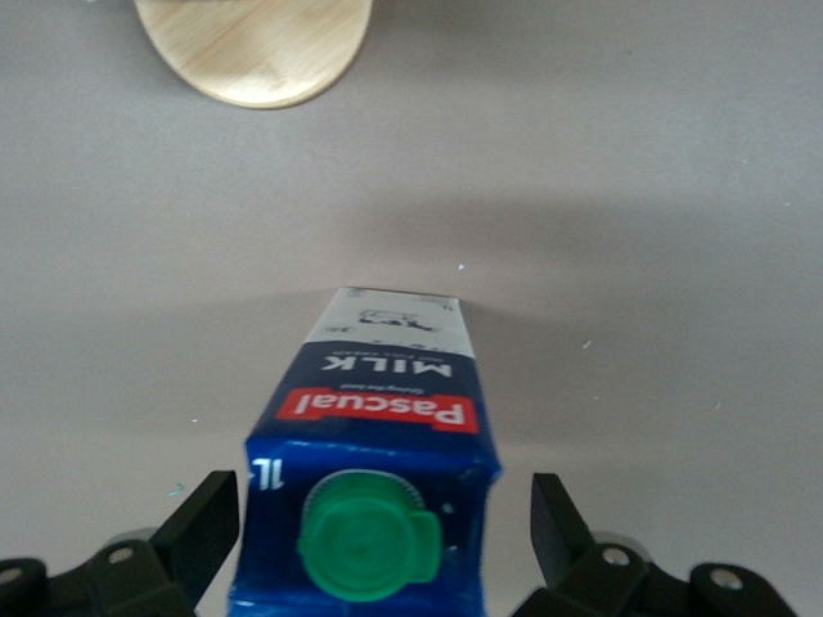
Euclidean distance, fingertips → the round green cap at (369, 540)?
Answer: 42 millimetres
